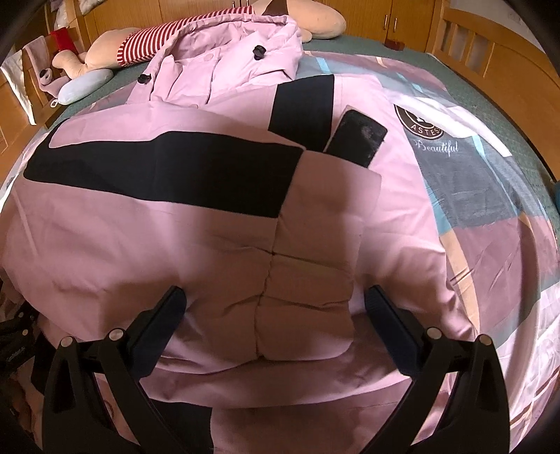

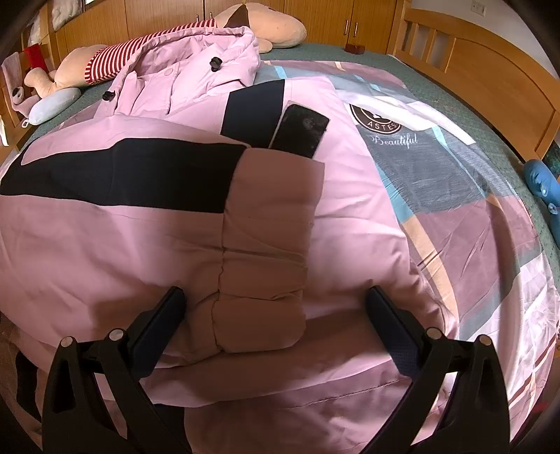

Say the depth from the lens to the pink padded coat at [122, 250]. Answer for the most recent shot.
approx. 9.7 cm
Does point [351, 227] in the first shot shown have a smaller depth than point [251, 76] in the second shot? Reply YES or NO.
YES
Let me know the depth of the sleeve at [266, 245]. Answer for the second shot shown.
approx. 10.0 cm
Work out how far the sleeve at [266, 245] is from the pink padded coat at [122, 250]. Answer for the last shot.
approx. 8.1 cm
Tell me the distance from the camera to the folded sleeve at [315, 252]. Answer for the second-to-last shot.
approx. 10.1 cm
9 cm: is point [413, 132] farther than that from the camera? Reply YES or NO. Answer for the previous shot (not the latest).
YES
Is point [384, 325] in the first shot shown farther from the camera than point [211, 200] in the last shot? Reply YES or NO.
NO
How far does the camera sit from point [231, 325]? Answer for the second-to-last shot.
approx. 9.1 cm
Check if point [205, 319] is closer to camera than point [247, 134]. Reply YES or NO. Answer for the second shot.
YES
